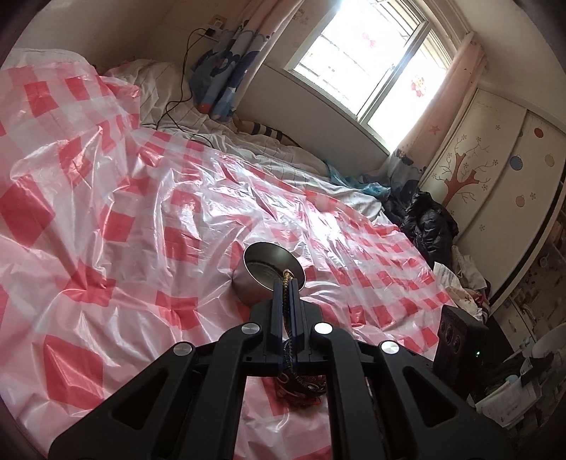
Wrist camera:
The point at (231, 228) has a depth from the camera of 38cm.
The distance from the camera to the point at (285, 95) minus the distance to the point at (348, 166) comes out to -39cm.
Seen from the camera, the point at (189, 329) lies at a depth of 20cm.
